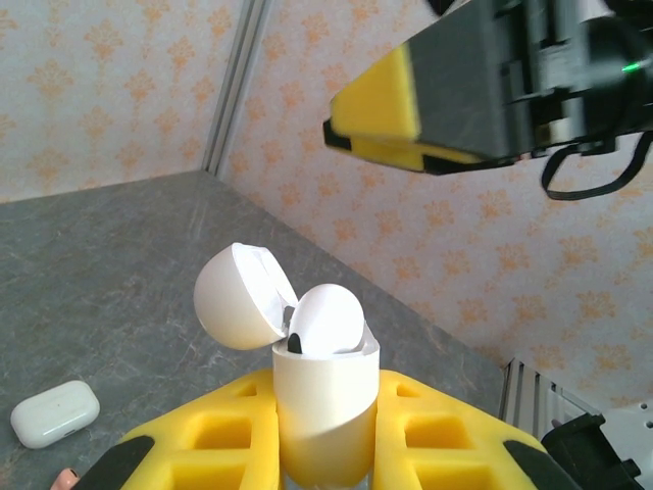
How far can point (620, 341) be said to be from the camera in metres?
0.624

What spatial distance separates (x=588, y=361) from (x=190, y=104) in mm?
839

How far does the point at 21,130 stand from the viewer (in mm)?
540

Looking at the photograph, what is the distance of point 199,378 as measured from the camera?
43.4 cm

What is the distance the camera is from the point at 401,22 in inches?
25.55

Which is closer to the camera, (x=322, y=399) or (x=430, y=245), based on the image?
(x=322, y=399)

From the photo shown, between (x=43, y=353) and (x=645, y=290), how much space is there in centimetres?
78.2

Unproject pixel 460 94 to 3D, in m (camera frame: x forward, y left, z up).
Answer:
(0.147, -0.051, 0.056)

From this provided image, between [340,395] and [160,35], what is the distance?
72.3cm

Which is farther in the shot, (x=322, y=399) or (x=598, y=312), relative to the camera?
(x=598, y=312)

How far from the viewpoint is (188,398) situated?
41.0 centimetres

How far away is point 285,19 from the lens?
739mm

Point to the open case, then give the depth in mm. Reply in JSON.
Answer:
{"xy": [324, 408], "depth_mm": 70}

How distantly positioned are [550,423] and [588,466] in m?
0.269

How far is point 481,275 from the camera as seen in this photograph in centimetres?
69.9

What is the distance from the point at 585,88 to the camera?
15.7 centimetres

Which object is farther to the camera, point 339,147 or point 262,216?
point 262,216

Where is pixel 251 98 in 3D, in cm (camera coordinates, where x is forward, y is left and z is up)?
(82.0, 14.3, 30.2)
